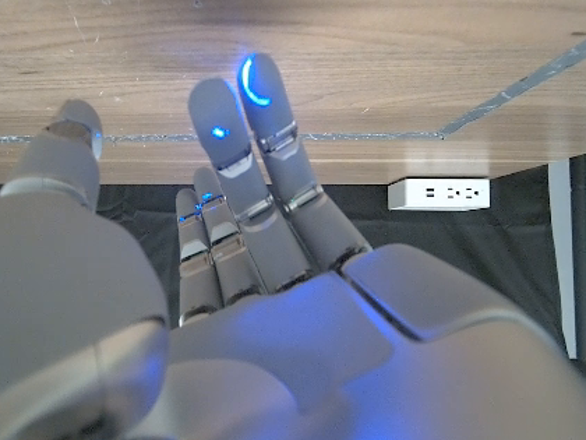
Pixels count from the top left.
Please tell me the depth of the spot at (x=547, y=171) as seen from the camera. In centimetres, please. 59.3
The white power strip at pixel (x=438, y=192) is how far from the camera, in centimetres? 56.7
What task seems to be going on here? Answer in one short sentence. The robot hand is held open near a table without holding anything, so no particular task is clear.
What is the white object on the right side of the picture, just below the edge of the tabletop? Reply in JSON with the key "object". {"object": "power strip"}
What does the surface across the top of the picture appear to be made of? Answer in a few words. Wood or wood-look laminate
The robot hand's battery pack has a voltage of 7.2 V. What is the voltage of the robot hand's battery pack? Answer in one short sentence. The robot hand's battery pack has a voltage of 7.2 V.
